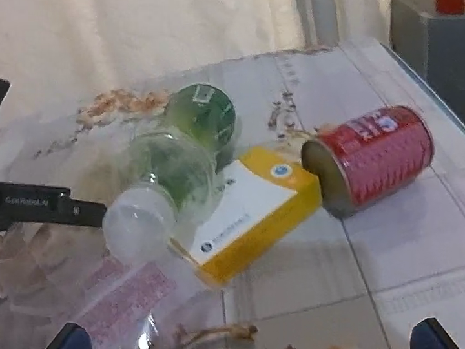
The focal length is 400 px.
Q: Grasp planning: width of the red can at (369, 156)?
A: Somewhere near 0.061 m.
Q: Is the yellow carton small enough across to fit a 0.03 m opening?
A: no
